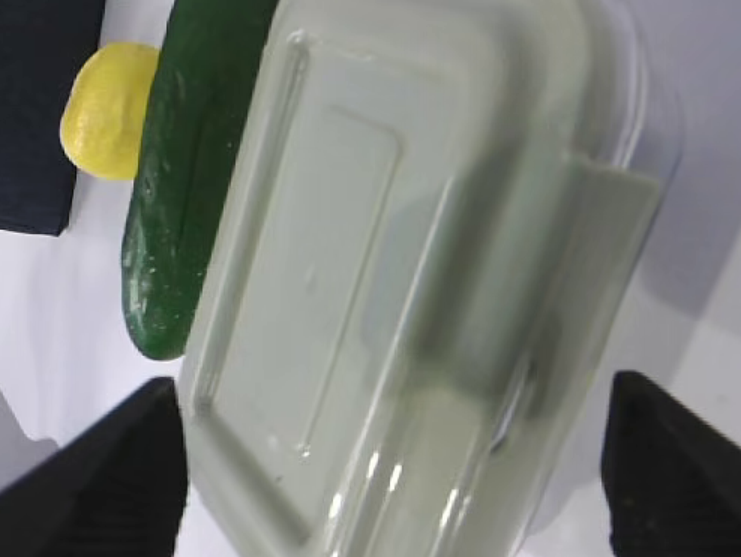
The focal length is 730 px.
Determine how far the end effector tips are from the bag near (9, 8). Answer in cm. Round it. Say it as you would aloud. thirty-six centimetres
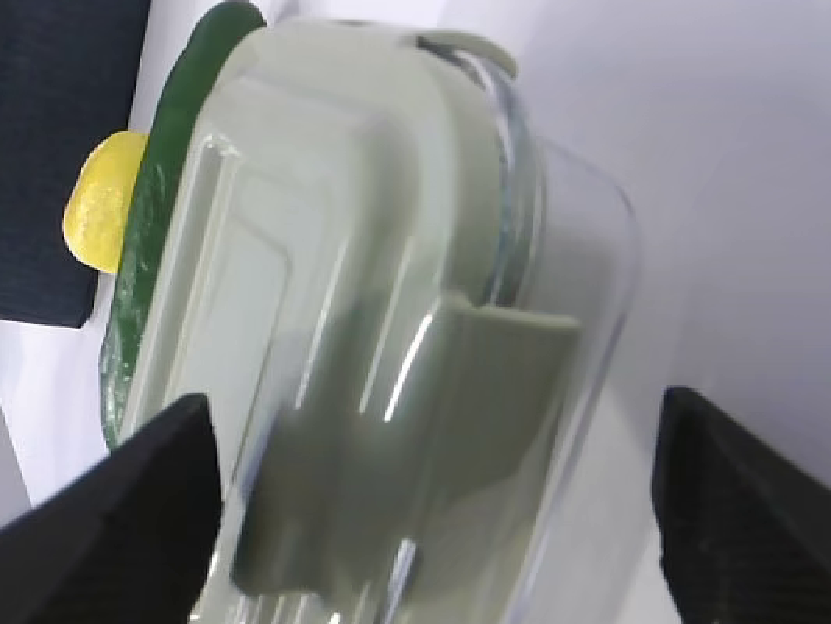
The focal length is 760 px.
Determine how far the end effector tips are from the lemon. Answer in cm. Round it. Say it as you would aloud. twenty-five centimetres
